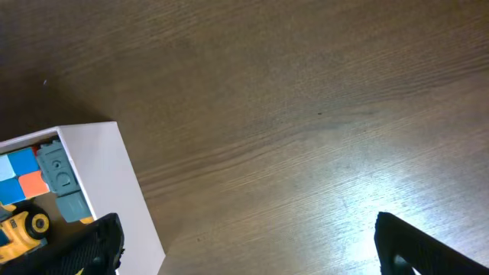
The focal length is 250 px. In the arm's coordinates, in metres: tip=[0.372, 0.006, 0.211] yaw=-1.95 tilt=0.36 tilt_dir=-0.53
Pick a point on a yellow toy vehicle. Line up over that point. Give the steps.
Yellow toy vehicle: pixel (24, 228)
Going straight down, the gripper lands at: (233, 151)
Gap right in the picture ≈ -0.232 m
Gap up in the picture ≈ -0.082 m
Picture right, in the arm's axes = (cos(yaw), sin(yaw)) = (cos(-1.95), sin(-1.95)) = (-0.370, -0.929)
Picture up, in the arm's axes = (-sin(yaw), cos(yaw)) = (0.929, -0.370)
Move = gap right × picture right + gap up × picture up = -0.232 × (-0.370, -0.929) + (-0.082) × (0.929, -0.370) = (0.010, 0.246) m
New position = tip + move = (0.372, 0.006) + (0.010, 0.246) = (0.382, 0.252) m
Distance to move = √(0.010² + 0.246²) = 0.246 m
Lined up before moving (within 0.02 m)? 0.246 ≥ 0.02, so no
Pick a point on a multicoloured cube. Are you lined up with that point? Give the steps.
Multicoloured cube: pixel (23, 184)
Going straight down, the gripper lands at: (233, 151)
Gap right in the picture ≈ -0.217 m
Gap up in the picture ≈ -0.027 m
Picture right, in the arm's axes = (cos(yaw), sin(yaw)) = (cos(-1.95), sin(-1.95)) = (-0.370, -0.929)
Picture up, in the arm's axes = (-sin(yaw), cos(yaw)) = (0.929, -0.370)
Move = gap right × picture right + gap up × picture up = -0.217 × (-0.370, -0.929) + (-0.027) × (0.929, -0.370) = (0.055, 0.212) m
New position = tip + move = (0.372, 0.006) + (0.055, 0.212) = (0.427, 0.218) m
Distance to move = √(0.055² + 0.212²) = 0.219 m
Lined up (within 0.02 m)? 0.219 ≥ 0.02, so no
